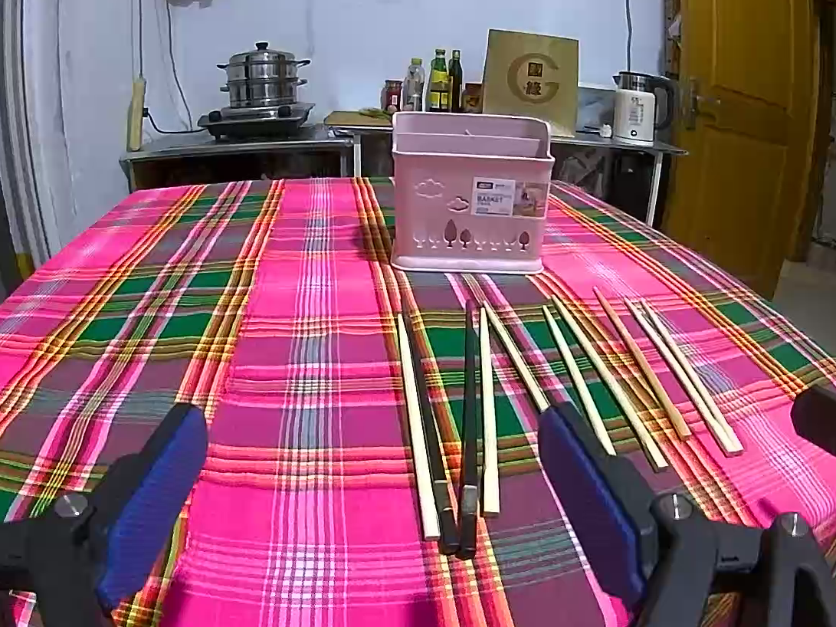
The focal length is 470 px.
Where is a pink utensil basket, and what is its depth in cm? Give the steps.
Pixel: (470, 192)
Edge pixels: (394, 190), (548, 196)
Span in pixels = sqrt((548 - 394)**2 + (196 - 190)**2) = 154 px
True span ~ 13.9 cm
Distance = focal length * true span / span in pixels = 470 * 13.9 / 154 = 42.4 cm
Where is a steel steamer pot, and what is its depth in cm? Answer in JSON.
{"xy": [264, 78], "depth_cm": 137.5}
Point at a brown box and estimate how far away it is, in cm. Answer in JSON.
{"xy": [530, 80], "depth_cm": 123.9}
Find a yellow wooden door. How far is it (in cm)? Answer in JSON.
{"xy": [738, 74], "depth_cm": 122.2}
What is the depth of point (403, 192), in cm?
41.3
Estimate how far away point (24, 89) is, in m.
0.905
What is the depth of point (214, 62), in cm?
163.1
